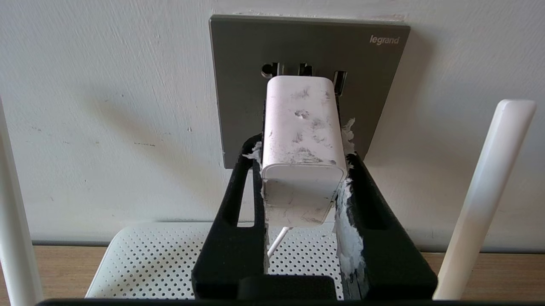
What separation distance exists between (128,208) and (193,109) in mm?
113

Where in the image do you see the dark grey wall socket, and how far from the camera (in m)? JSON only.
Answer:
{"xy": [239, 85], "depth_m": 0.137}

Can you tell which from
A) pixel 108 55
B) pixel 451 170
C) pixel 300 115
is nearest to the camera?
pixel 300 115

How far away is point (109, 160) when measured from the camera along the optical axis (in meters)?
0.18

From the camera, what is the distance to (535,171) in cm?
19.0

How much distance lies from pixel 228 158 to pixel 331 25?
94 millimetres

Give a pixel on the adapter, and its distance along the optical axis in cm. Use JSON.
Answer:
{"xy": [302, 140], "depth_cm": 10.1}

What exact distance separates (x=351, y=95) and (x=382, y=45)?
27 mm

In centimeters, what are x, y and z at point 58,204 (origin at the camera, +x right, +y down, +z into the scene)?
(-16.7, 3.7, 21.4)

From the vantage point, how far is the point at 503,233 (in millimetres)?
239

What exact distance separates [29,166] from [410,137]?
9.95 inches

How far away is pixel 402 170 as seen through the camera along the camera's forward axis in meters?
0.18

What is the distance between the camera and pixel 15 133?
0.559 ft

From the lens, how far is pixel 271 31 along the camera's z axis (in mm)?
120

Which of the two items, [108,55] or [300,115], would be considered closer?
[300,115]

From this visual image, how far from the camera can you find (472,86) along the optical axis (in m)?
0.15

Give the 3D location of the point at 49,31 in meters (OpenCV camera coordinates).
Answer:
(-0.106, -0.060, 0.131)

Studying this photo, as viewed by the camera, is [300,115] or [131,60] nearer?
[300,115]

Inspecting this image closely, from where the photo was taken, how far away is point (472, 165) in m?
0.18
